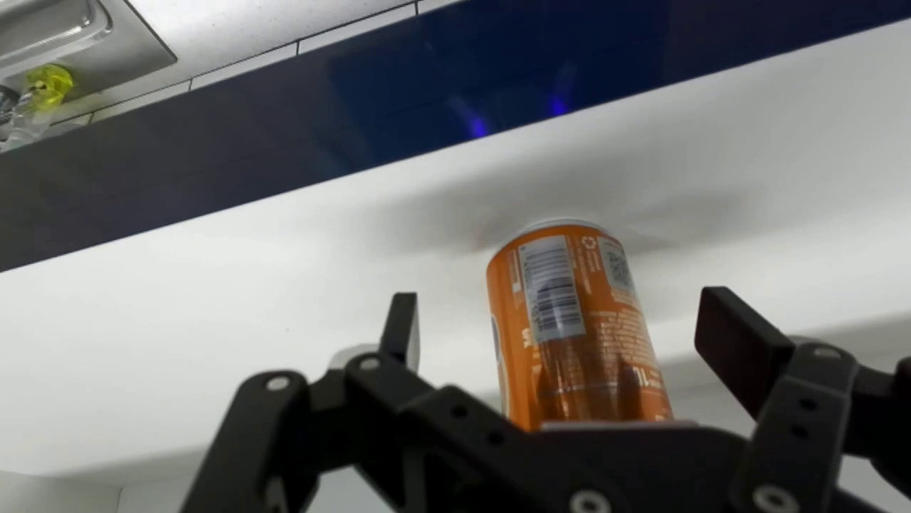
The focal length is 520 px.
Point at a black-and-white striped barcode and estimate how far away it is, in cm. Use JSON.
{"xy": [551, 288], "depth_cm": 18.3}
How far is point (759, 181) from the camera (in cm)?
18.8
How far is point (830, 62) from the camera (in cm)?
14.8
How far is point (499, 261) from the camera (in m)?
0.204
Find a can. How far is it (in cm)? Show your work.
Pixel: (580, 328)
Opposite edges: (494, 336), (643, 317)
Span in the image = √((643 - 494)² + (336 - 317)²) = 150 px
Physical span ≈ 5.4 cm
Depth = focal length × physical span / span in the image = 520 × 5.4 / 150 = 18.7 cm
